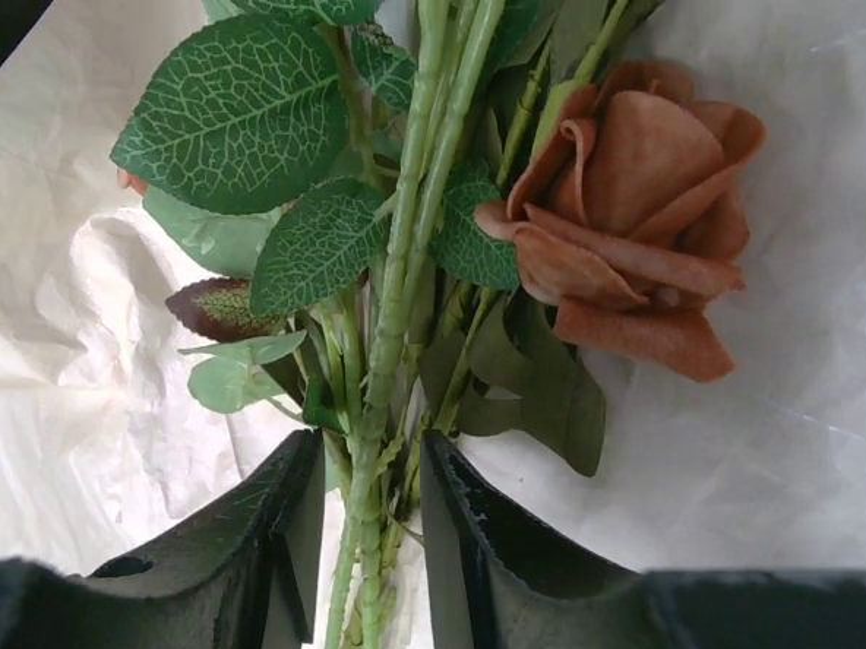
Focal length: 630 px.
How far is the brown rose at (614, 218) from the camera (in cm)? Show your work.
True size ≈ 4.7 cm
Endpoints: (596, 347), (636, 62)
Size in pixels = √((636 − 596)² + (347 − 62)²) = 288 px
Distance = focal length × true size / size in pixels = 630 × 4.7 / 288 = 10.3 cm
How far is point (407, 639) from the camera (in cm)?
18.8
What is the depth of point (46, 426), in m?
0.303
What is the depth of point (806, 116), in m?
0.098
